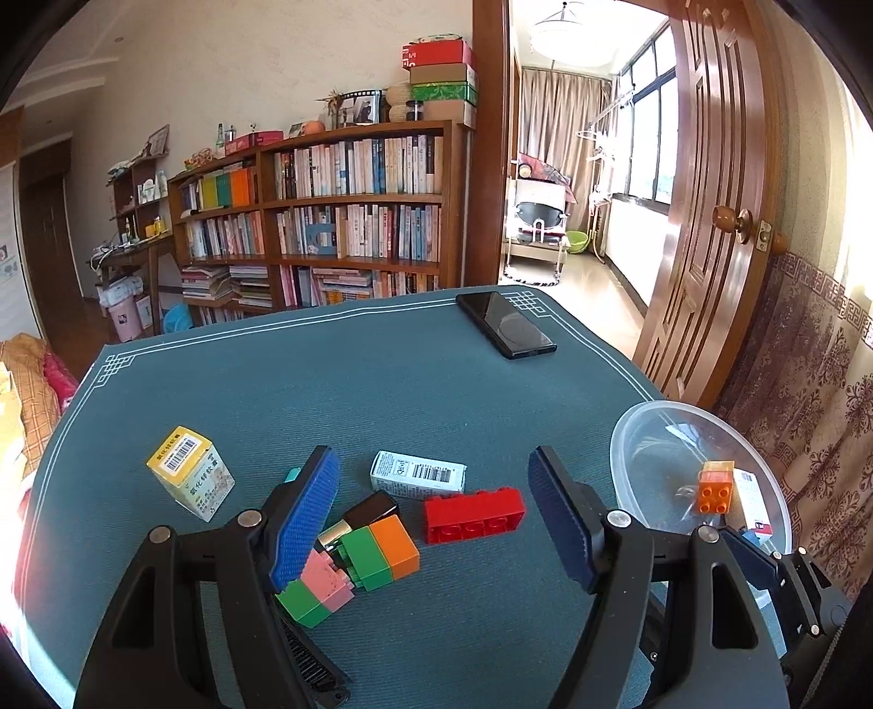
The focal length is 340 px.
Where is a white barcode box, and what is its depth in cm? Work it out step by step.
Position in the image: (419, 473)
Opposite edges: (370, 469), (464, 486)
Apparent span = √((464 - 370)² + (486 - 469)²) = 96 px
True span ≈ 6.7 cm
Distance = focal length × true span / apparent span = 340 × 6.7 / 96 = 23.7 cm
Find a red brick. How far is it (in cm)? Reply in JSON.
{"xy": [473, 516], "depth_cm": 19.3}
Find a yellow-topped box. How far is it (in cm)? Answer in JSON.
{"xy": [191, 472], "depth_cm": 17.6}
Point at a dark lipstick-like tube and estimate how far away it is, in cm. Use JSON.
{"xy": [371, 508], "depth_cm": 20.7}
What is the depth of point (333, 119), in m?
1.03
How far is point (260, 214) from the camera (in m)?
1.17
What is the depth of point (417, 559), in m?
0.18
